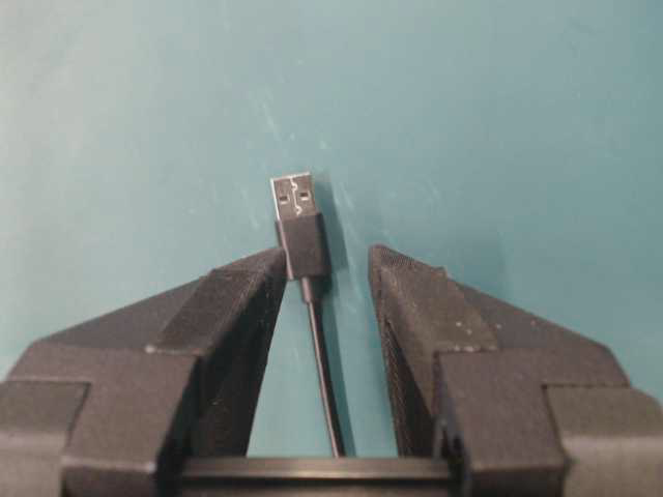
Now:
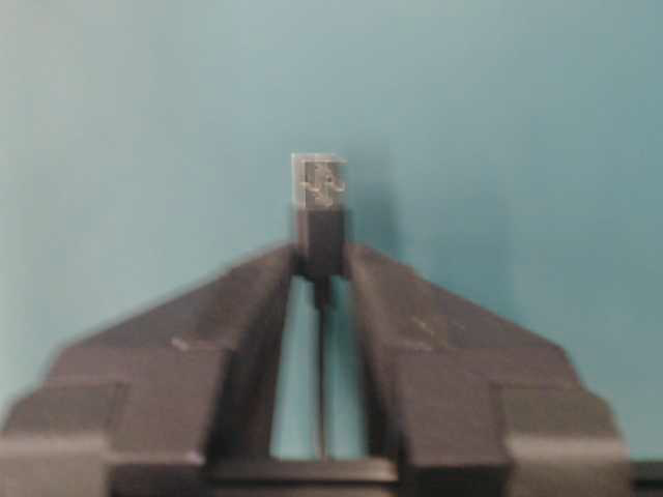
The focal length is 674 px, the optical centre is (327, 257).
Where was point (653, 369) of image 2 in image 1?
[548, 80]
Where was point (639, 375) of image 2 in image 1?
[537, 86]
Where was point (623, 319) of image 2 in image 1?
[516, 42]
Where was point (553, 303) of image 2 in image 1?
[453, 38]
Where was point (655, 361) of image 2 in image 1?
[549, 73]
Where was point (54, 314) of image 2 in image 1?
[26, 103]
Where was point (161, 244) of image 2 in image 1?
[113, 35]
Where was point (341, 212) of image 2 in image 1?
moved
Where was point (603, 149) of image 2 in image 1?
out of view
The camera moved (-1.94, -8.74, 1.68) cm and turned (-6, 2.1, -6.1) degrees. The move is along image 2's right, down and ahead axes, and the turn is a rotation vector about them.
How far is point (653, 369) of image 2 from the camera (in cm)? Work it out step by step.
Match in image 1: (548, 80)
Lens distortion: small
Without the rotation = (548, 80) rotated by (6, -2.1, 6.1) degrees = (549, 29)
Parallax in y = 29 - 369 = -340 px
Pixels from centre = 29 - 257 = -228 px
Depth = (focal length * move down - pixels from centre * move ahead) / parallax = (674 * (-8.74) - (-228) * 1.68) / (-340) = (-5890.76 - (-383.04)) / (-340) = -5507.72 / (-340) = 16.2 cm
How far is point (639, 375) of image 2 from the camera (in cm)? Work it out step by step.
Match in image 1: (537, 86)
Lens distortion: small
Without the rotation = (537, 86) rotated by (6, -2.1, 6.1) degrees = (537, 34)
Parallax in y = 34 - 375 = -341 px
Pixels from centre = 34 - 257 = -223 px
Depth = (focal length * move down - pixels from centre * move ahead) / parallax = (674 * (-8.74) - (-223) * 1.68) / (-341) = (-5890.76 - (-374.64)) / (-341) = -5516.12 / (-341) = 16.2 cm
